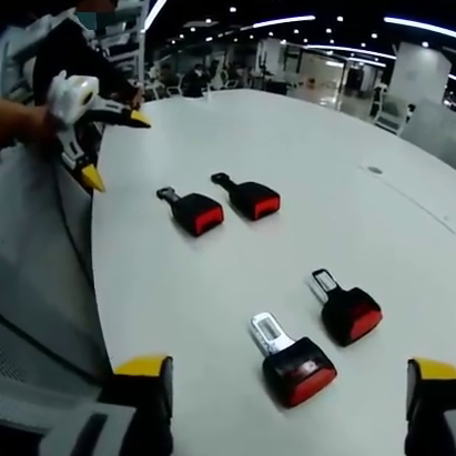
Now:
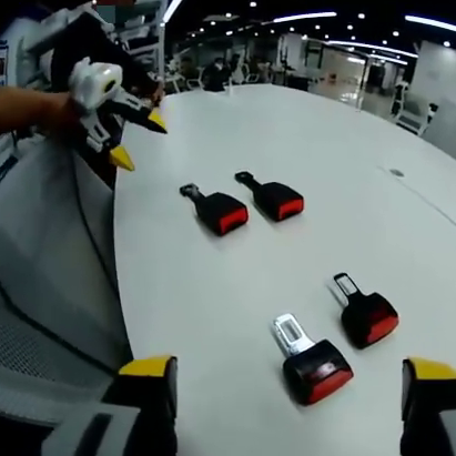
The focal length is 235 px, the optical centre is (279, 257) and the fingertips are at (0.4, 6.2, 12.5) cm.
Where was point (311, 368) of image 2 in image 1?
[292, 367]
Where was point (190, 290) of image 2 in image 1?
[166, 290]
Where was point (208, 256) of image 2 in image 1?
[183, 257]
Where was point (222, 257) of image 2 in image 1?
[198, 258]
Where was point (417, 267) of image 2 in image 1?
[398, 262]
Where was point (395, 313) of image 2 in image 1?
[378, 307]
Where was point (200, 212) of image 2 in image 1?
[176, 214]
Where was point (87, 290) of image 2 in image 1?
[64, 291]
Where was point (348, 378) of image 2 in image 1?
[332, 377]
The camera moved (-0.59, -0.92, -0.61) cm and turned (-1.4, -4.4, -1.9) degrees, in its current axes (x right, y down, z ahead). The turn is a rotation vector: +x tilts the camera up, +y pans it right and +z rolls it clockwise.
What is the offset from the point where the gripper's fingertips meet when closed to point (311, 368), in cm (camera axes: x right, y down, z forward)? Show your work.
Same point in image 1: (292, 367)
Lens distortion: too large to triangulate
Estimated depth ≈ 17.4 cm
Right of the camera ≈ 2.6 cm
Down from the camera ≈ 9.0 cm
Offset = (right, down, depth) − fingertips = (2.6, 9.0, 17.4) − (0.4, 6.2, 12.5) = (2.2, 2.8, 4.9) cm
Would the fingertips close on that exact spot? no
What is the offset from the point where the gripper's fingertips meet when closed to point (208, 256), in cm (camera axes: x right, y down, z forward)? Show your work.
Same point in image 1: (183, 257)
Lens distortion: small
Corrected for the turn = (183, 257) rotated by (1.4, 4.4, 1.9) degrees = (204, 249)
Disparity in y = 249 − 256 = -7 px, too small to triangulate
Estimated depth ≈ 28.1 cm
Right of the camera ≈ -8.9 cm
Down from the camera ≈ -0.1 cm
Offset = (right, down, depth) − fingertips = (-8.9, -0.1, 28.1) − (0.4, 6.2, 12.5) = (-9.3, -6.3, 15.6) cm
Would the fingertips close on that exact spot? no
